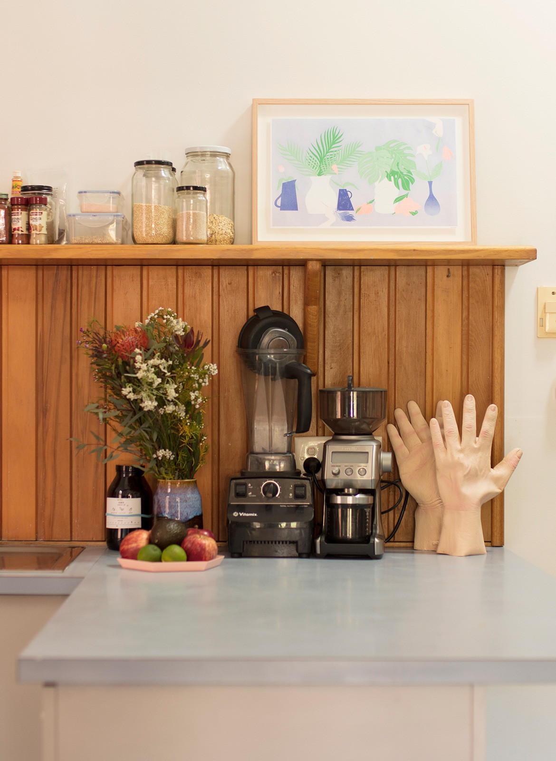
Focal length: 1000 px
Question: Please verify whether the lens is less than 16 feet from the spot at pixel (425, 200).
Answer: Yes

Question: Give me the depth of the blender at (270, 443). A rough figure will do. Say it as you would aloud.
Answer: Seven feet

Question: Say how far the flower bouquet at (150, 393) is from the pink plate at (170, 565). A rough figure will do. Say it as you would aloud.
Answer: One foot

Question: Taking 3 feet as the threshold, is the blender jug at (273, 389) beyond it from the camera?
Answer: Yes

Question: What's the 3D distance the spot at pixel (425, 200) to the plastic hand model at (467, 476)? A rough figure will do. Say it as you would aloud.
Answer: Two feet

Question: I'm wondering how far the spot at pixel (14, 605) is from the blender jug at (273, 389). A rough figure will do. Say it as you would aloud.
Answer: Two feet

